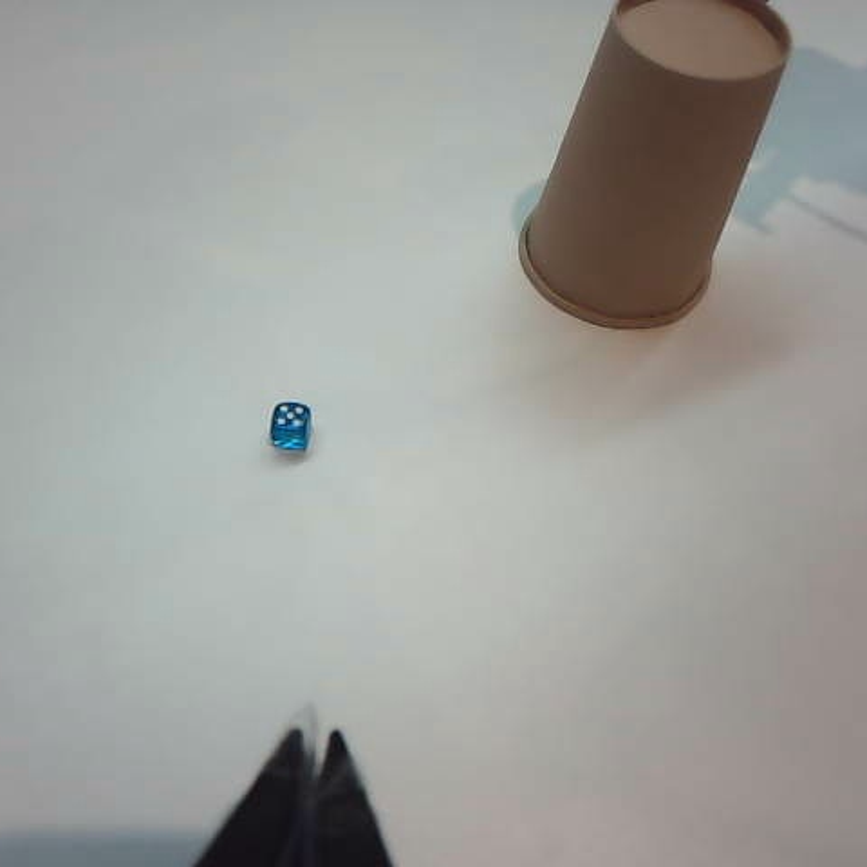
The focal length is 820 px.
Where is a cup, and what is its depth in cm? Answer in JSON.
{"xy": [651, 167], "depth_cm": 24.9}
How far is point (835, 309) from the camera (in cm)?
30.9
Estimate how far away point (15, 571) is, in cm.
23.7
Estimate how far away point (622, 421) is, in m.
0.276
